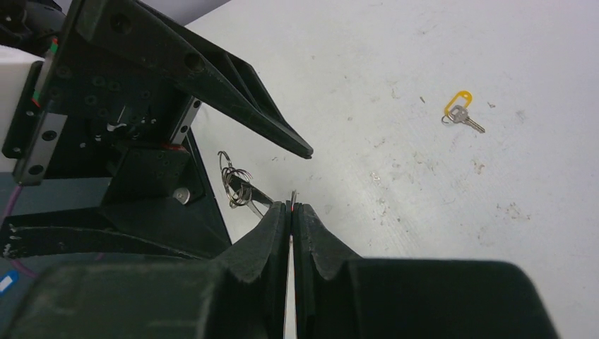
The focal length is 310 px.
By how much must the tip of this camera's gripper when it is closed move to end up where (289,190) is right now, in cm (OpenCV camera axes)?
(-0.9, 1.3, 30.3)

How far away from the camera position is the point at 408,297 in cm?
3.1

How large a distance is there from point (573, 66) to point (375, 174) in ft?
1.032

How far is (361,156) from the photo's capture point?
1.464 ft

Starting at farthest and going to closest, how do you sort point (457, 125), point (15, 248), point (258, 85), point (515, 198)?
point (457, 125) > point (515, 198) > point (258, 85) > point (15, 248)

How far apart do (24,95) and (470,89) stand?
0.493 m

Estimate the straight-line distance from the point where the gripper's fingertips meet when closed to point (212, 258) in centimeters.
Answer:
7.3

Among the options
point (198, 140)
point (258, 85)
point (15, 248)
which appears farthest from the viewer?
point (198, 140)

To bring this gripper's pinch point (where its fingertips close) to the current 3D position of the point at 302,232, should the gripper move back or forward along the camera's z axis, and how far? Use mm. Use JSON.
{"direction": "back", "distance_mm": 46}

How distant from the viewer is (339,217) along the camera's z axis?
42.3cm

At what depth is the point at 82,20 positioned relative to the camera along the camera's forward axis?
116mm

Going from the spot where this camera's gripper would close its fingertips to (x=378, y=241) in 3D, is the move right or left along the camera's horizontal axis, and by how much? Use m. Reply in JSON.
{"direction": "right", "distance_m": 0.110}

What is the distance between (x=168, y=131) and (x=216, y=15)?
500mm

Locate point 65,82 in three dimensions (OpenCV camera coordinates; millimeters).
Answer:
(-100, -37, 131)

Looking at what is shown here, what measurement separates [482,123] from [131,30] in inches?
17.47

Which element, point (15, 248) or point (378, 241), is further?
point (378, 241)

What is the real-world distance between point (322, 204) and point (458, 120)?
22.6 centimetres

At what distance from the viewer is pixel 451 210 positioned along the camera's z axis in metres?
0.395

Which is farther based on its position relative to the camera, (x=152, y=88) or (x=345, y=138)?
(x=345, y=138)

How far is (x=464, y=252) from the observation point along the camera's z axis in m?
0.376

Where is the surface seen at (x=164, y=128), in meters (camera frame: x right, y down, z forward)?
(-0.087, -0.027, 0.201)

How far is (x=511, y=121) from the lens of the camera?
16.39 inches

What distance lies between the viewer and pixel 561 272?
0.348m

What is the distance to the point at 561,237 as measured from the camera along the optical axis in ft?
1.178

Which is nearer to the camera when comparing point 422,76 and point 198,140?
point 422,76

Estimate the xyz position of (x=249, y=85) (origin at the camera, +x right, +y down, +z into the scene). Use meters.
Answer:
(-0.031, -0.053, 0.197)

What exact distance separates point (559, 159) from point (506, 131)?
0.069 metres
